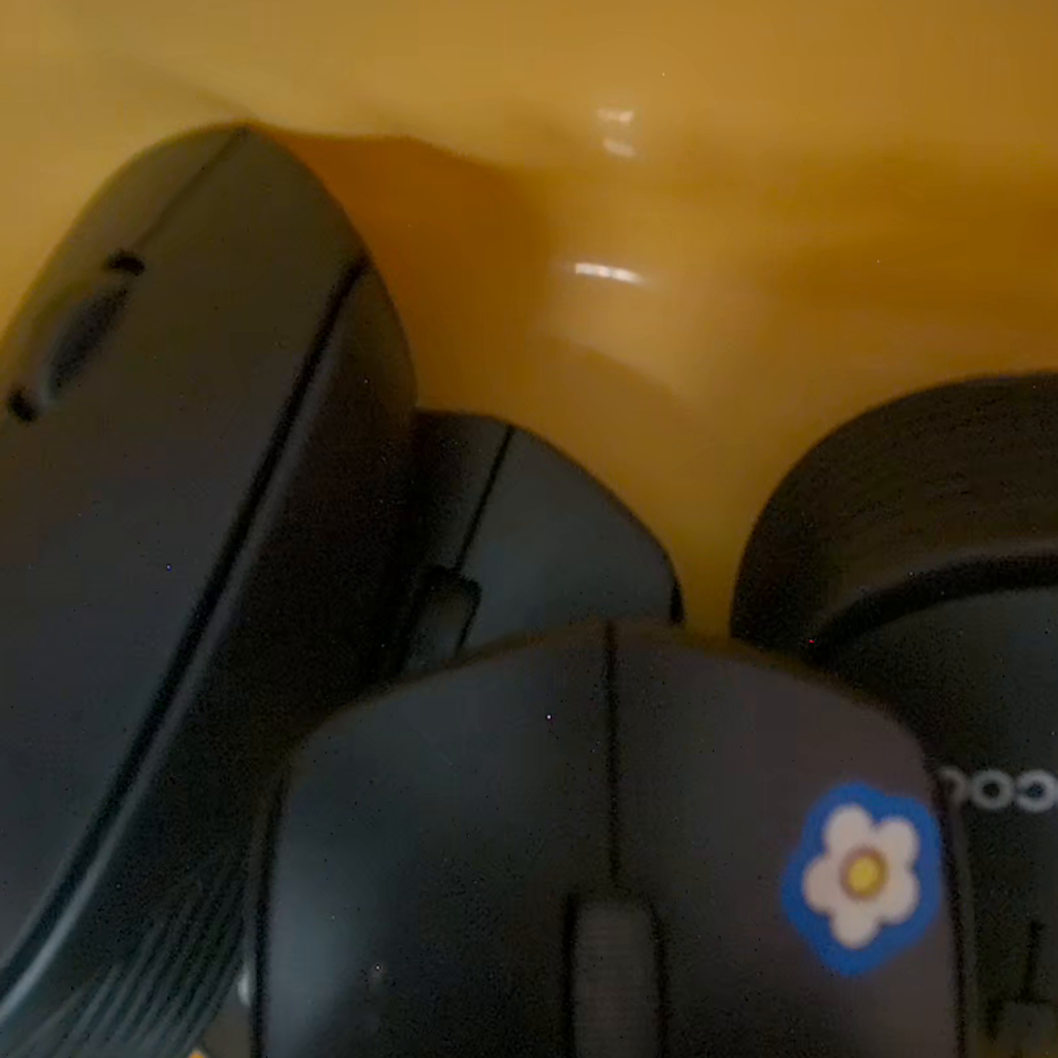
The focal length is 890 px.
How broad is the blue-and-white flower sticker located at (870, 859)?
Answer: Approx. 1.3 centimeters.
